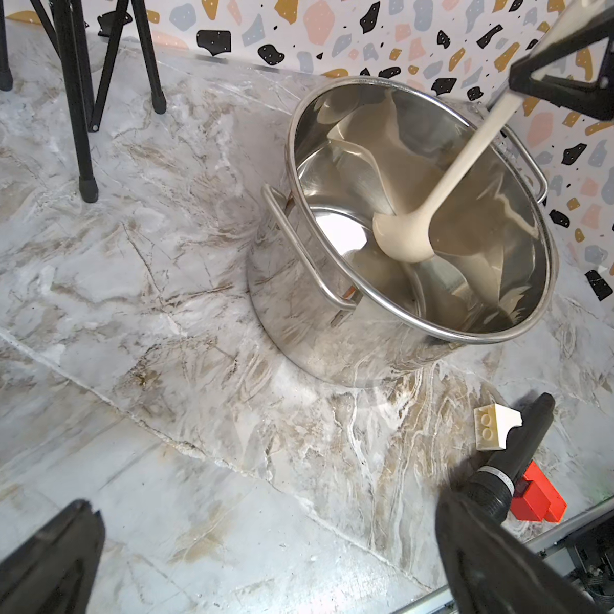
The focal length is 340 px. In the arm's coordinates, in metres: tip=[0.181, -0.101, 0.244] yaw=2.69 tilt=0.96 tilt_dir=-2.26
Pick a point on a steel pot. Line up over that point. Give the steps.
Steel pot: pixel (358, 314)
Going straight down, the gripper lands at: (183, 504)
Offset right in the picture ≈ 0.098 m
Offset up in the picture ≈ 0.118 m
Picture right, in the arm's axes = (cos(yaw), sin(yaw)) = (cos(2.69), sin(2.69)) = (-0.900, 0.436)
Picture up, in the arm's axes = (-sin(yaw), cos(yaw)) = (-0.436, -0.900)
Move = offset right · picture right + offset up · picture up = 0.098 · (-0.900, 0.436) + 0.118 · (-0.436, -0.900) = (-0.140, -0.063) m
Goal = tip + move = (0.181, -0.101) + (-0.140, -0.063) = (0.041, -0.164) m
Distance to move = √((-0.140)² + (-0.063)²) = 0.154 m
Lined up before moving (within 0.02 m)? 0.154 ≥ 0.02, so no
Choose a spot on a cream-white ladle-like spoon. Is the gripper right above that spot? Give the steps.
Cream-white ladle-like spoon: pixel (399, 231)
Going straight down, the gripper lands at: (183, 504)
Offset right in the picture ≈ 0.221 m
Offset up in the picture ≈ 0.277 m
Picture right, in the arm's axes = (cos(yaw), sin(yaw)) = (cos(2.69), sin(2.69)) = (-0.900, 0.436)
Picture up, in the arm's axes = (-sin(yaw), cos(yaw)) = (-0.436, -0.900)
Move = offset right · picture right + offset up · picture up = 0.221 · (-0.900, 0.436) + 0.277 · (-0.436, -0.900) = (-0.320, -0.153) m
Goal = tip + move = (0.181, -0.101) + (-0.320, -0.153) = (-0.139, -0.254) m
Distance to move = √((-0.320)² + (-0.153)²) = 0.355 m
Lined up (within 0.02 m)? 0.355 ≥ 0.02, so no
